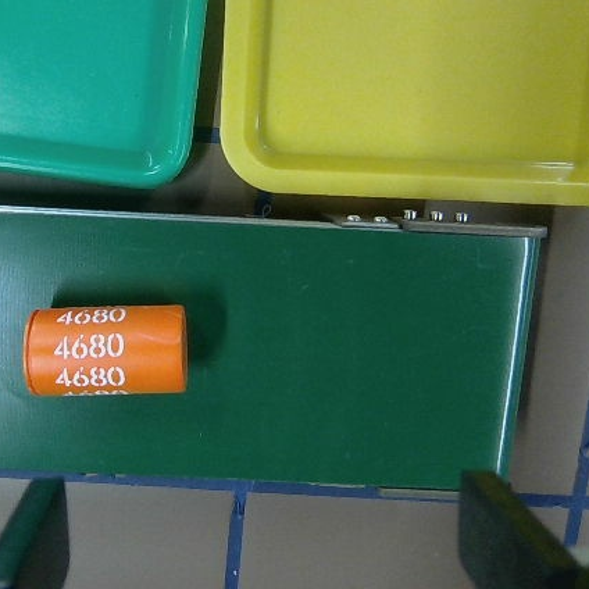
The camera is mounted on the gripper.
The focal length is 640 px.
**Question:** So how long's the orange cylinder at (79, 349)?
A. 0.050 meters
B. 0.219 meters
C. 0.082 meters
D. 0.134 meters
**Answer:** C. 0.082 meters

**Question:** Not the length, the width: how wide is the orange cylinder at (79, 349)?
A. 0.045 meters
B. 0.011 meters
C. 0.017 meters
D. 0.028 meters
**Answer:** A. 0.045 meters

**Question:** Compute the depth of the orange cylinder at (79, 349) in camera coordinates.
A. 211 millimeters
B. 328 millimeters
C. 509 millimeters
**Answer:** B. 328 millimeters

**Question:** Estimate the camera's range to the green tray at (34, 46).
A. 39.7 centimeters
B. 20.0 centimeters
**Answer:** A. 39.7 centimeters

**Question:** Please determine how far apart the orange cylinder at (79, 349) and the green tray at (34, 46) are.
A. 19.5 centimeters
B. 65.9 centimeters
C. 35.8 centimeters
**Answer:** A. 19.5 centimeters

